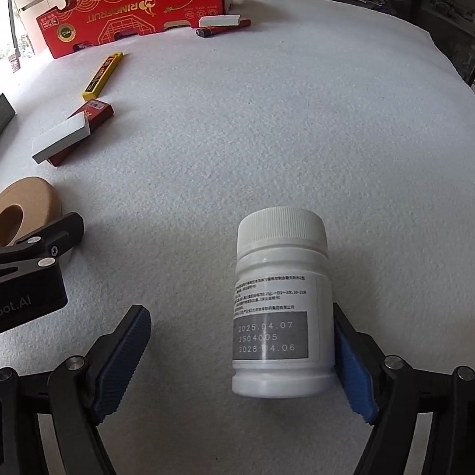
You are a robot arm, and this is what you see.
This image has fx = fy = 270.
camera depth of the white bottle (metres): 0.087
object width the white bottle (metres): 0.036
